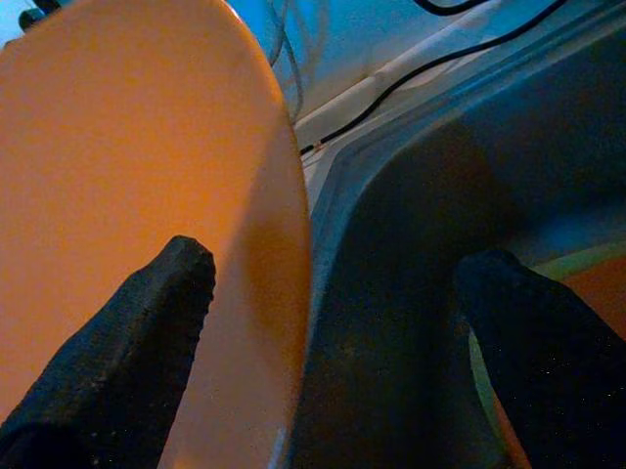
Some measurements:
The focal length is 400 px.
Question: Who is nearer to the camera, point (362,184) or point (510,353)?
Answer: Point (510,353), it seems.

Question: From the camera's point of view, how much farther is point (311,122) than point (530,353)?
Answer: Close to 38.5 cm.

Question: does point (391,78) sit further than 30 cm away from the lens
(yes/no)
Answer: yes

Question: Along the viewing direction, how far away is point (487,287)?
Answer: Roughly 8.7 cm from the viewpoint.

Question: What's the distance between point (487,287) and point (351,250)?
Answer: Somewhere around 19.6 cm.

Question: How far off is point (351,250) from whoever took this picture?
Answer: That's 28.3 cm.

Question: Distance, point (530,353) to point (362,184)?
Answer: Best guess: 26.1 cm.

